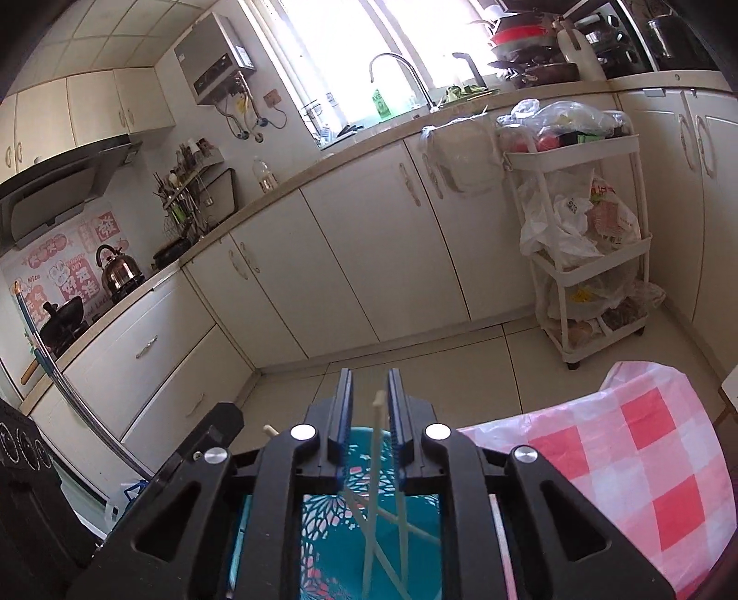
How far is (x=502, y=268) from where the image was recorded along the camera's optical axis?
0.863m

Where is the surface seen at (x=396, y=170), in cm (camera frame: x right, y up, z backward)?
(7.7, 41.3, -77.4)

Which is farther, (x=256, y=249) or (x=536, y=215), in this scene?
(x=256, y=249)

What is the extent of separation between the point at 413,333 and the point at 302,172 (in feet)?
2.357

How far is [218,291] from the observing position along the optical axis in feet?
3.863

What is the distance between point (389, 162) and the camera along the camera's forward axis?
0.764 meters

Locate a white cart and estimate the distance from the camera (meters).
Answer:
[595, 258], 0.525 meters

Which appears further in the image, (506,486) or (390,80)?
(390,80)

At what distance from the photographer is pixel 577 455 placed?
18.9cm

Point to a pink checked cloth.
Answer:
(646, 461)

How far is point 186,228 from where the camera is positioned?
1.268 meters

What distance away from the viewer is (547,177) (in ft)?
1.581

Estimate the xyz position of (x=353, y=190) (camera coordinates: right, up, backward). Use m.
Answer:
(-0.055, 0.372, -0.836)

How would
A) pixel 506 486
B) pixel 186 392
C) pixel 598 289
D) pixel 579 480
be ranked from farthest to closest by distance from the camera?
pixel 186 392 → pixel 598 289 → pixel 579 480 → pixel 506 486

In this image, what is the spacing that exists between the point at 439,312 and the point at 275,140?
1.203 meters

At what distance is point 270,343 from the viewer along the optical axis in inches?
50.83

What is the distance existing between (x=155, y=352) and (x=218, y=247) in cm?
52.6

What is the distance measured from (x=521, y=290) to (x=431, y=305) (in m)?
0.334

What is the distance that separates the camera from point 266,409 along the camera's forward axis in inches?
47.25
